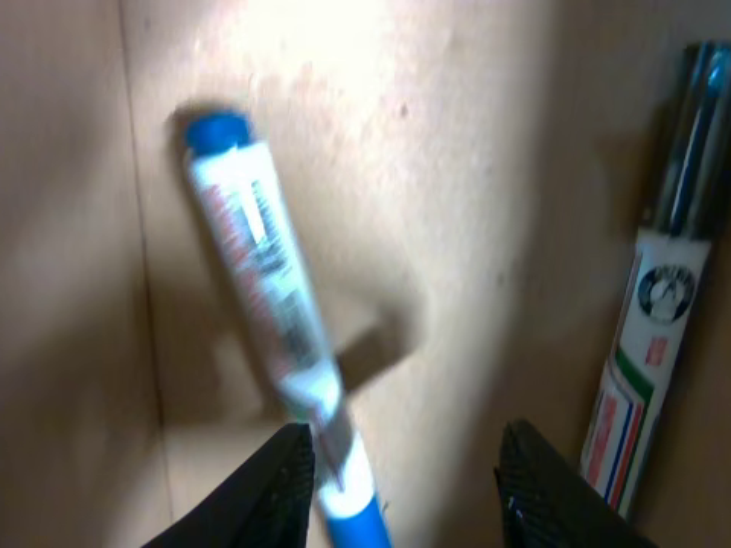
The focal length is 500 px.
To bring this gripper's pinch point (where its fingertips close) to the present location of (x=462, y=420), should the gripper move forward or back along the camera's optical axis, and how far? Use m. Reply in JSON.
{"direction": "forward", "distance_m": 0.037}

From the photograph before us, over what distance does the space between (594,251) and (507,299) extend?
23 mm

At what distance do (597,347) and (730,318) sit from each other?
3.1 centimetres

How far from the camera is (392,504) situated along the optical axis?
0.466 ft

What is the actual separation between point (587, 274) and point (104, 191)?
10.8cm

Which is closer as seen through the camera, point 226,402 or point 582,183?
point 582,183

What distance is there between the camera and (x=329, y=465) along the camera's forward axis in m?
0.121

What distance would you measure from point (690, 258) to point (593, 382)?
0.042 meters

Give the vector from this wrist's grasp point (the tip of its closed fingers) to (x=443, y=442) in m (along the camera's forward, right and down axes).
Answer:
(0.040, 0.016, 0.012)

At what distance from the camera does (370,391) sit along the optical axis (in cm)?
12.9

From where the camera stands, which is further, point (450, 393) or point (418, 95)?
point (450, 393)

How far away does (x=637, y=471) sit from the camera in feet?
0.393

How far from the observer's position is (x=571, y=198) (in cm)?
11.0

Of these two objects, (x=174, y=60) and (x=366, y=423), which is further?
(x=366, y=423)

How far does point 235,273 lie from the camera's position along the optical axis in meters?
0.107

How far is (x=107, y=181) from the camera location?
104 millimetres

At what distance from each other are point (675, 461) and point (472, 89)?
0.101 meters

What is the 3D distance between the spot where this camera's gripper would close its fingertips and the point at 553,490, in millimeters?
37

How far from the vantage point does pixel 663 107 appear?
0.103 m

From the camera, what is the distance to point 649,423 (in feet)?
0.376

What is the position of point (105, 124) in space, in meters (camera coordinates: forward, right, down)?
(0.102, -0.052, -0.030)

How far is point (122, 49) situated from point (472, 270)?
0.290 ft

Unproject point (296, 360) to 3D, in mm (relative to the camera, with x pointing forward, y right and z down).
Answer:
(112, -15, 19)

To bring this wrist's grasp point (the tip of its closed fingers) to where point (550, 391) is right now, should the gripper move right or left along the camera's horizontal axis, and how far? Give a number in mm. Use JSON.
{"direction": "right", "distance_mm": 44}

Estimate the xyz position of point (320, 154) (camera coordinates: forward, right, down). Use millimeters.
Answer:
(109, -10, -26)
